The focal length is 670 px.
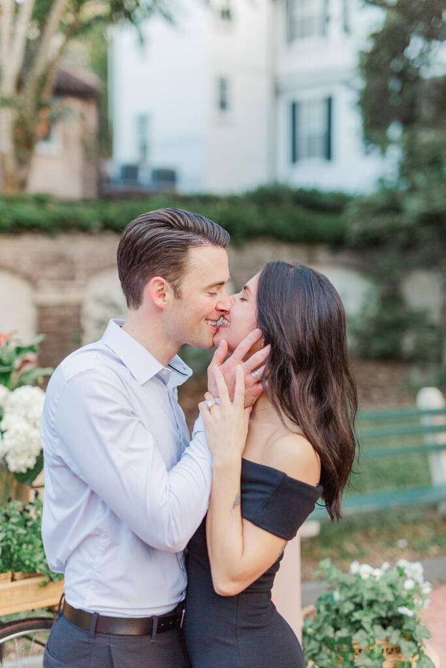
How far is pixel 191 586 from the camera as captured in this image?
2018 mm

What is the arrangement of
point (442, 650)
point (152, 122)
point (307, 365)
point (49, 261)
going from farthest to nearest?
1. point (152, 122)
2. point (49, 261)
3. point (442, 650)
4. point (307, 365)

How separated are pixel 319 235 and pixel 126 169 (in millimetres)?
9044

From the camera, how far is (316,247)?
14.8m

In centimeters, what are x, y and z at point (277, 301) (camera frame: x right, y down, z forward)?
(17, -10, 209)

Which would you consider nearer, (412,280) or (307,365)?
(307,365)

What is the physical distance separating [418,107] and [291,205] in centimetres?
470

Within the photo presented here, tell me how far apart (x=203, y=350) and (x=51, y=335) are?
8.60 feet

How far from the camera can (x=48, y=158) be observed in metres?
18.6

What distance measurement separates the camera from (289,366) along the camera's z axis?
2.06 m

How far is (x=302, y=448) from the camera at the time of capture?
1.96m

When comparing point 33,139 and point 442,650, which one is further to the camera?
point 33,139

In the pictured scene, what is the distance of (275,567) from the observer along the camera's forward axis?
2.06 m

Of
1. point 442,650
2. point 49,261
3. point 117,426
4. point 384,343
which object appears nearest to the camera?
point 117,426

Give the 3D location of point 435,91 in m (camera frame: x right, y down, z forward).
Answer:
(3.25, -3.71, 10.30)

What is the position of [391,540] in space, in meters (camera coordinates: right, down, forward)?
(1.54, 1.90, 6.17)

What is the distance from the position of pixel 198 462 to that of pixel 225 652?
1.86 feet

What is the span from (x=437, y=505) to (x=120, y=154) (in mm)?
20409

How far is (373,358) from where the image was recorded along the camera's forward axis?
14.8m

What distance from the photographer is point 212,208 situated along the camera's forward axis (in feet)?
42.2

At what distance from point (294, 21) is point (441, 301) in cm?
1106

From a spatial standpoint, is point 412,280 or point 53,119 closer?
point 53,119

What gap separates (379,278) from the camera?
50.0 feet
